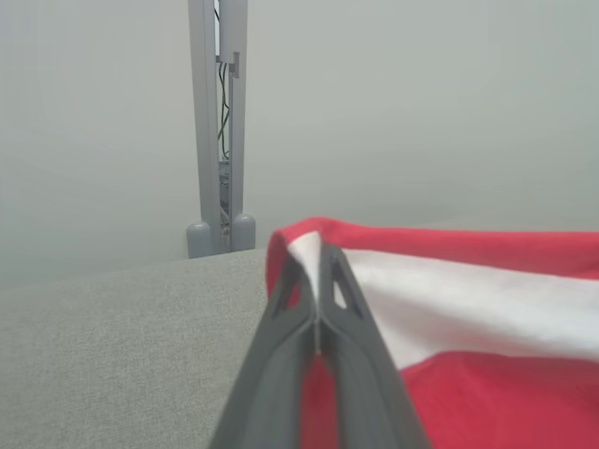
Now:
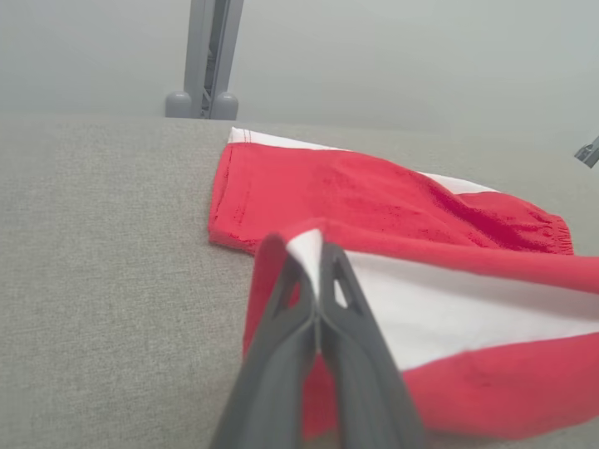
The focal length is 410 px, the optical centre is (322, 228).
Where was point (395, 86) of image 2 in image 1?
[405, 175]
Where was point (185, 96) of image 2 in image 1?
[204, 225]
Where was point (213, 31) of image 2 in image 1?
[221, 164]
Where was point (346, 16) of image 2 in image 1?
[342, 124]
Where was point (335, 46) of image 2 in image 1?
[338, 152]
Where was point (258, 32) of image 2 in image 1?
[263, 156]
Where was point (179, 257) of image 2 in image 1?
[184, 434]
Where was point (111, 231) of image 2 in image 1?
[116, 413]
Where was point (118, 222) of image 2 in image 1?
[123, 401]
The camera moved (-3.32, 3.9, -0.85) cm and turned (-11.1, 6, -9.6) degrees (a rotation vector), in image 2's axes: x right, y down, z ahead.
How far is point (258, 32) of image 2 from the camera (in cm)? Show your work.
Match in image 1: (263, 156)
Lens distortion: small
Without the rotation = (263, 156) rotated by (11.1, -6, 9.6) degrees = (235, 54)
Shift in x = 235 - 258 = -23 px
Pixels from centre = 235 - 322 = -87 px
Depth = (focal length * move right - pixels from centre * move ahead) / shift = (410 * (-3.32) - (-87) * (-0.85)) / (-23) = (-1361.2 - 73.95) / (-23) = -1435.15 / (-23) = 62.4 cm
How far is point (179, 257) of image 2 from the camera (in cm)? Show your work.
Match in image 1: (184, 434)
Lens distortion: small
Without the rotation = (184, 434) rotated by (11.1, -6, 9.6) degrees = (120, 321)
Shift in y = 321 - 257 = 64 px
Pixels from centre = 321 - 228 = 93 px
Depth = (focal length * move down - pixels from centre * move ahead) / shift = (410 * 3.9 - 93 * (-0.85)) / 64 = (1599 - (-79.05)) / 64 = 1678.05 / 64 = 26.2 cm
